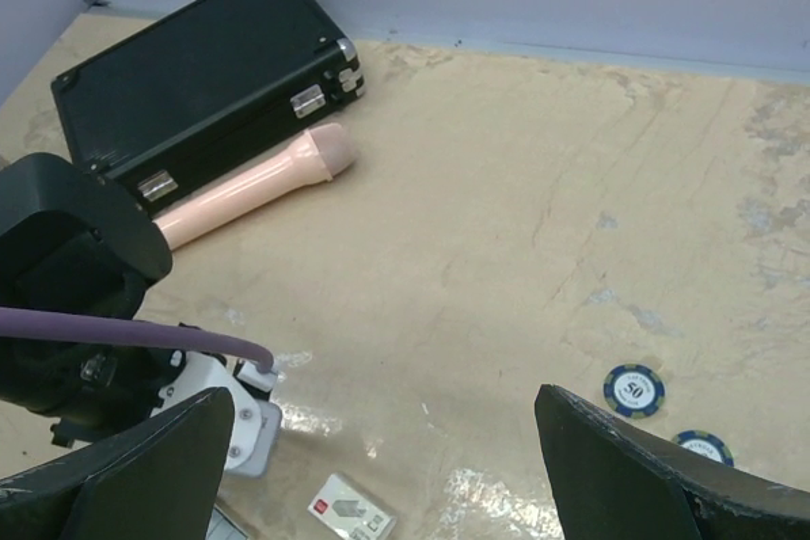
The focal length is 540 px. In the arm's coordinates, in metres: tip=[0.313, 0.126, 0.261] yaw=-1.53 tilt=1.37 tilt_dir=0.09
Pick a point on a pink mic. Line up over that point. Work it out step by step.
Pink mic: pixel (319, 152)
Spot straight below the gripper: (463, 528)
Error right in the picture ≈ -0.102 m
Error up in the picture ≈ 0.314 m
Picture right, in the arm's axes = (cos(yaw), sin(yaw)) = (cos(-1.53), sin(-1.53)) = (0.041, -0.999)
Picture up, in the arm's axes = (-sin(yaw), cos(yaw)) = (0.999, 0.041)
Move = error right * picture right + error up * picture up = -0.102 * (0.041, -0.999) + 0.314 * (0.999, 0.041) = (0.310, 0.115) m
Goal = tip + move = (0.313, 0.126) + (0.310, 0.115) = (0.623, 0.241) m
Length of the move = sqrt(0.310^2 + 0.115^2) = 0.331 m
Lined up to begin with (within 0.02 m)? 0.331 >= 0.02, so no
